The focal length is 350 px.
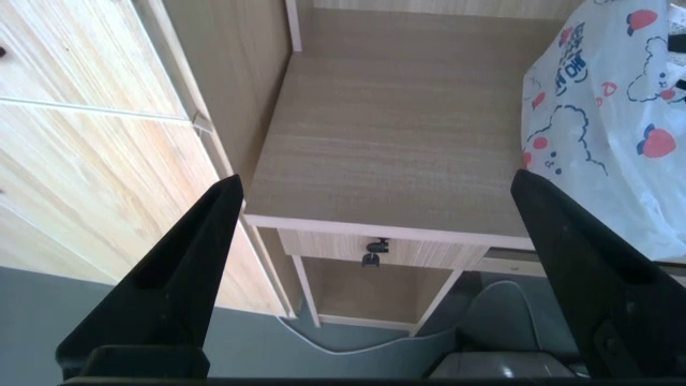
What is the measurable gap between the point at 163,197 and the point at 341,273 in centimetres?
59.7

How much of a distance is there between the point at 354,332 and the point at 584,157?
807 mm

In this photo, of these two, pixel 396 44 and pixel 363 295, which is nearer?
pixel 396 44

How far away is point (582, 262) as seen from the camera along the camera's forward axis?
0.09 meters

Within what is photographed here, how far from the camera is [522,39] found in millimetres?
627

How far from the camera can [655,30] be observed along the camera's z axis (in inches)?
13.02

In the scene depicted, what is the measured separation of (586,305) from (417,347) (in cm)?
100.2

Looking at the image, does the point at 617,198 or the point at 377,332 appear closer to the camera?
the point at 617,198

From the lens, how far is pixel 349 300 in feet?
3.17

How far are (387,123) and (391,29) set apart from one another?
24.4cm

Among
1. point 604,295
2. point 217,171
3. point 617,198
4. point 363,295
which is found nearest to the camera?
point 604,295

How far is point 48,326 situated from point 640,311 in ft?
4.73

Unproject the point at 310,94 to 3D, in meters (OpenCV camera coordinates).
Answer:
(-0.047, -0.162, 0.541)

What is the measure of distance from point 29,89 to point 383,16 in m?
0.55

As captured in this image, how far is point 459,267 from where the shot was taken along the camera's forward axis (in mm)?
542

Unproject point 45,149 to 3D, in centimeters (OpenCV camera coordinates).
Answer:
(-38.2, -6.7, 45.4)

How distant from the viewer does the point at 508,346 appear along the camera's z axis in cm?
99.9

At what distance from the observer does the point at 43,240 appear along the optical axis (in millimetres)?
824

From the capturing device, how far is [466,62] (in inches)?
23.21

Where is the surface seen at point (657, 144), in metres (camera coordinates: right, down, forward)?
(0.285, -0.052, 0.316)

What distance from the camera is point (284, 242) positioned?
20.51 inches

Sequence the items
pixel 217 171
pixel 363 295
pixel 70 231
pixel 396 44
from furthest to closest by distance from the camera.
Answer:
pixel 363 295 → pixel 70 231 → pixel 396 44 → pixel 217 171

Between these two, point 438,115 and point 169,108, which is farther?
point 438,115
